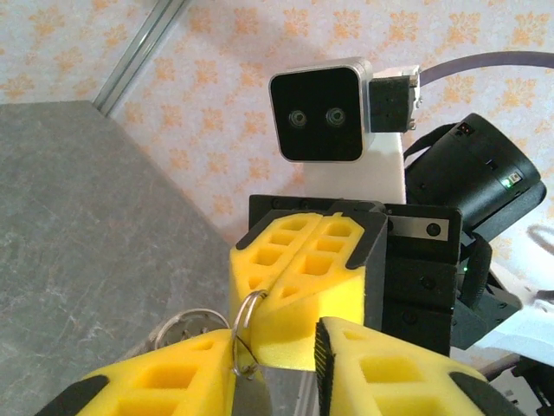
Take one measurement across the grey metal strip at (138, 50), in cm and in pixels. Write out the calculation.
Physical size ~ 3.9 cm
Endpoints: (130, 45), (147, 57)
Apparent size = sqrt((147 - 130)**2 + (57 - 45)**2) = 21 px
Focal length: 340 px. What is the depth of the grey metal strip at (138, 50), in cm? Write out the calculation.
Distance from the camera = focal length * physical size / apparent size = 340 * 3.9 / 21 = 63.1 cm
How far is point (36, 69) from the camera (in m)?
0.548
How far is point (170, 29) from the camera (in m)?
0.672
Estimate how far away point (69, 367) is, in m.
0.378
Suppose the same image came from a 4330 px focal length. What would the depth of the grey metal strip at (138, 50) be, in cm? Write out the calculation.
Distance from the camera = focal length * physical size / apparent size = 4330 * 3.9 / 21 = 804.1 cm
